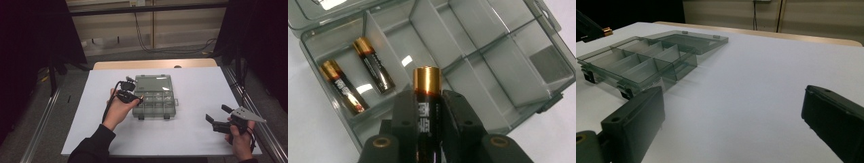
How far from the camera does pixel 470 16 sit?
21.1 centimetres

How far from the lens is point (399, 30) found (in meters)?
0.199

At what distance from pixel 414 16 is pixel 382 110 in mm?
89

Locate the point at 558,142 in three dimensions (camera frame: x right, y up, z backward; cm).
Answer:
(12.6, -6.2, -22.8)

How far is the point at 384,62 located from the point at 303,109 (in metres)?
0.072

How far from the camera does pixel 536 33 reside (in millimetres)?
218

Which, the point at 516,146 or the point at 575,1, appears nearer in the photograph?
the point at 516,146

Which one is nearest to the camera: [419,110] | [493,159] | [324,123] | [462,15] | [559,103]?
[493,159]

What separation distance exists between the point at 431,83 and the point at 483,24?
0.131 metres

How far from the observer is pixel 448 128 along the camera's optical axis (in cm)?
8.4

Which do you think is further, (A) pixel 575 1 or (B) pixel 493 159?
(A) pixel 575 1

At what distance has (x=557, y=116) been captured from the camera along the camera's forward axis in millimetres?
236

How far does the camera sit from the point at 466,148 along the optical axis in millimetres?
74

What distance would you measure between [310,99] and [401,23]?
0.343 feet

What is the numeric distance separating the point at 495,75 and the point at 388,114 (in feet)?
0.368

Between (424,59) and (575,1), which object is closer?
(424,59)

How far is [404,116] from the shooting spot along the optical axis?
0.077 m

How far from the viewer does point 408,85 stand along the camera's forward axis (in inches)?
5.92

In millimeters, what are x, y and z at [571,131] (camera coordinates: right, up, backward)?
(144, -53, -237)

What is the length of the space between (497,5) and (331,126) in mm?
202

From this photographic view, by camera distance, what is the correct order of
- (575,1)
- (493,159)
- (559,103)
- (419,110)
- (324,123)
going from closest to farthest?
1. (493,159)
2. (419,110)
3. (324,123)
4. (559,103)
5. (575,1)

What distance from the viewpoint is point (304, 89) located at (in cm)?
15.7

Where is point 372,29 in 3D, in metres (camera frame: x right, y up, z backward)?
(-0.044, 0.039, -0.157)
